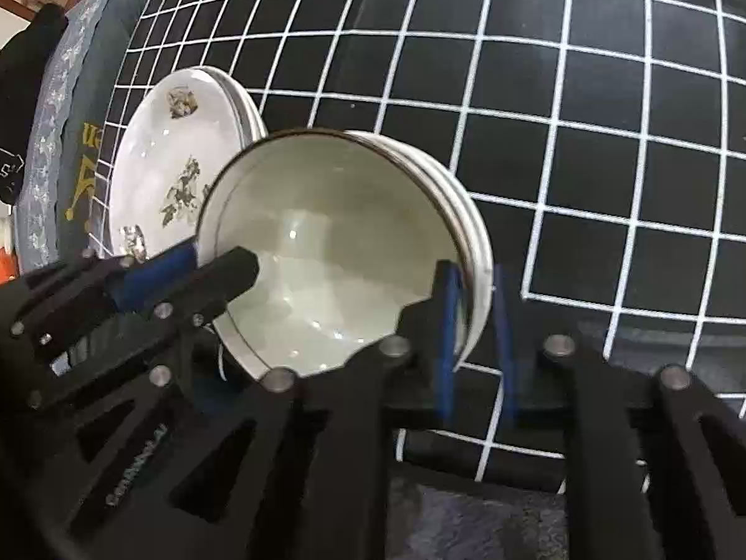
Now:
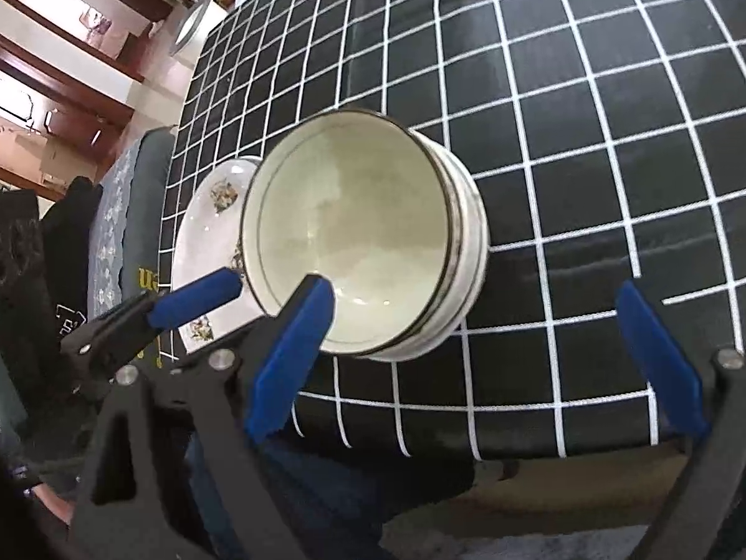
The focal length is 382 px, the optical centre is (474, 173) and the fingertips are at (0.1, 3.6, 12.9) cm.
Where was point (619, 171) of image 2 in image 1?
[631, 256]
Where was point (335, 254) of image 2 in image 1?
[304, 260]
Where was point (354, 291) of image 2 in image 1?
[315, 312]
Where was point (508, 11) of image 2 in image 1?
[578, 6]
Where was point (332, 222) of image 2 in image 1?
[313, 223]
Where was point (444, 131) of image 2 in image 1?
[458, 124]
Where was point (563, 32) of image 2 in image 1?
[633, 65]
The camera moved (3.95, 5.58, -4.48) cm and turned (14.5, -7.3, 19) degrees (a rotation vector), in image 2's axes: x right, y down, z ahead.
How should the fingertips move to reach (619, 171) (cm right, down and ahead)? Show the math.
Match in image 1: (631, 256)
Lens distortion: small
With the camera's turn undone = (631, 256) rotated by (-14.5, 7.3, -19) degrees = (745, 298)
Parallax in y = 298 - 171 = 127 px
Pixels from centre = 298 - 173 = 125 px
Depth = (focal length * move down - pixels from centre * move ahead) / parallax = (382 * 5.58 - 125 * (-4.48)) / 127 = (2131.56 - (-560)) / 127 = 2691.56 / 127 = 21.2 cm
Right of the camera ≈ 8.5 cm
Down from the camera ≈ -0.1 cm
Offset = (right, down, depth) - fingertips = (8.5, -0.1, 21.2) - (0.1, 3.6, 12.9) = (8.4, -3.7, 8.3) cm
Would closing now pinch that exact spot? no
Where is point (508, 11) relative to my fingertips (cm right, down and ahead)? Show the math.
Match in image 1: (578, 6)
Lens distortion: large, but it mostly cancels out here
With the camera's turn undone = (578, 6) rotated by (-14.5, 7.3, -19) degrees = (578, 76)
Parallax in x = 578 - 508 = 70 px
Pixels from centre = 578 - 474 = 104 px
Depth = (focal length * move right - pixels from centre * move ahead) / parallax = (382 * 3.95 - 104 * (-4.48)) / 70 = (1508.9 - (-465.92)) / 70 = 1974.82 / 70 = 28.2 cm
Right of the camera ≈ 2.6 cm
Down from the camera ≈ -12.8 cm
Offset = (right, down, depth) - fingertips = (2.6, -12.8, 28.2) - (0.1, 3.6, 12.9) = (2.5, -16.4, 15.3) cm
Would closing now pinch that exact spot? no
